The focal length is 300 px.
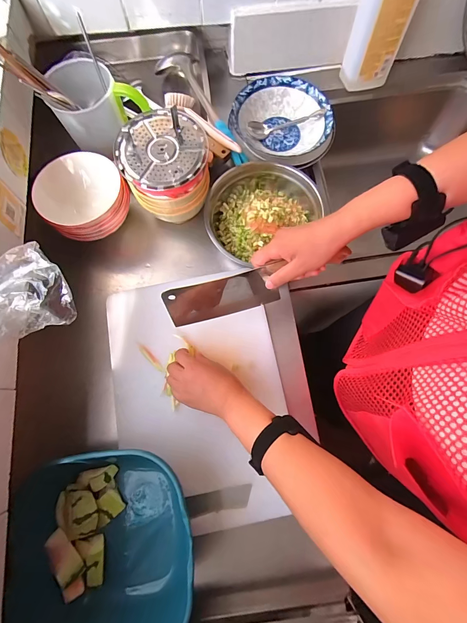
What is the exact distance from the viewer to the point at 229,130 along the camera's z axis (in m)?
0.599

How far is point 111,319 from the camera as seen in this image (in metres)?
0.576

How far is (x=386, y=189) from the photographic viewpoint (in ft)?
1.155

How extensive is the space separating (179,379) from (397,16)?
31.51 inches

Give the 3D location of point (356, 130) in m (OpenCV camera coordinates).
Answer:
(0.335, -0.496, 0.815)

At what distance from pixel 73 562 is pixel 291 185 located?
2.531ft

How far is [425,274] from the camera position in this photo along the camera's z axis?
1.383ft

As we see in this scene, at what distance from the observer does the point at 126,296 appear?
58.4cm

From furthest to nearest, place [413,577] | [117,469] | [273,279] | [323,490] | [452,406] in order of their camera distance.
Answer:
[117,469] > [273,279] > [323,490] > [452,406] > [413,577]

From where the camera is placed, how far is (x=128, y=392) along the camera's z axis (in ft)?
1.735

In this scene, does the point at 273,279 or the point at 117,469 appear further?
the point at 117,469

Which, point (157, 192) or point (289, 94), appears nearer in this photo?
point (157, 192)

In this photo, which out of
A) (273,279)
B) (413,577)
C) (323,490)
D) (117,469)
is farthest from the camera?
(117,469)

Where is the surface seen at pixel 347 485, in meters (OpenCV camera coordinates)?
(0.116, 0.177, 0.304)

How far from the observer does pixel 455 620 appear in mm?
181

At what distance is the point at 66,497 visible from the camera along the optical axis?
1.552ft

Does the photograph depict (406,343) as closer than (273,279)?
Yes

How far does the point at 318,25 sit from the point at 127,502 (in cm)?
100.4

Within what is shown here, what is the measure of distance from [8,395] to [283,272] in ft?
1.337

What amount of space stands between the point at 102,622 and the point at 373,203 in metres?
0.663

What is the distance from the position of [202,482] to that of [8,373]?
0.336 meters

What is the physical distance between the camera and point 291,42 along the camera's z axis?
2.191ft

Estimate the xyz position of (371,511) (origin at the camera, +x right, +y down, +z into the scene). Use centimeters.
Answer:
(12.7, 18.5, 27.5)
